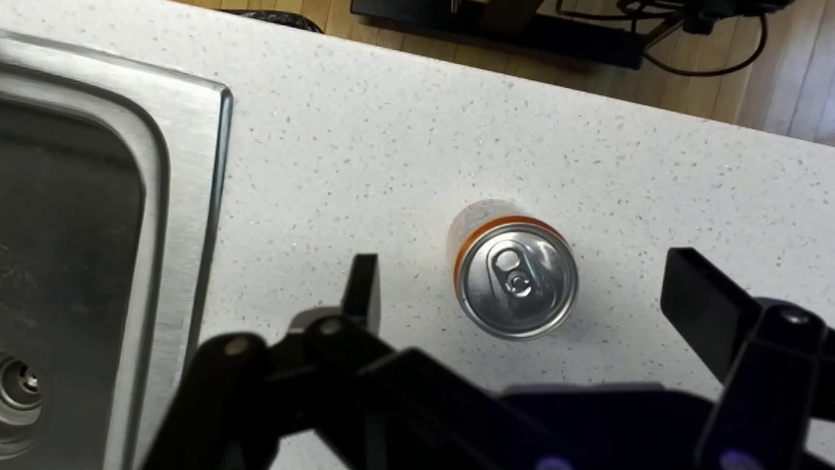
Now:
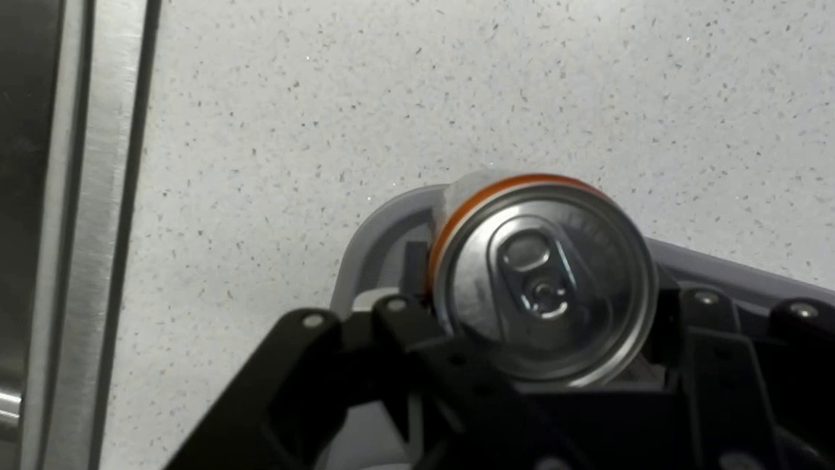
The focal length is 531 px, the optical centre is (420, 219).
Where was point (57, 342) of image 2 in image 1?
out of view
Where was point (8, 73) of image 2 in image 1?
[68, 253]
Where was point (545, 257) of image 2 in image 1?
moved
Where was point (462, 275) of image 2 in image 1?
moved
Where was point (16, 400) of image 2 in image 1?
out of view
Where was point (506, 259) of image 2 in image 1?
moved
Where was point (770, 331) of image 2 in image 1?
on the gripper
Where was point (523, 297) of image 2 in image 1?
moved
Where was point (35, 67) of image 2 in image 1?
[91, 250]
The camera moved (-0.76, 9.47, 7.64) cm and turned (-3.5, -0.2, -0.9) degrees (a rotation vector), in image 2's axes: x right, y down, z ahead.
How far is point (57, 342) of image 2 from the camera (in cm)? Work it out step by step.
In image 1: out of view, so can't triangulate
Depth by eye ≈ 29.0 cm
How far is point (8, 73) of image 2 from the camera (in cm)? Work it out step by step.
In image 1: (68, 253)
Lens distortion: small
Without the rotation = (68, 253) rotated by (3.5, 0.2, 0.9) degrees = (71, 215)
Disparity in y = 215 − 73 = 142 px
Pixels from centre = 215 − 219 = -4 px
Depth = (focal length × move down − pixels from centre × move ahead) / disparity = (531 × 9.47 − (-4) × 7.64) / 142 = (5028.57 − (-30.56)) / 142 = 5059.13 / 142 = 35.6 cm
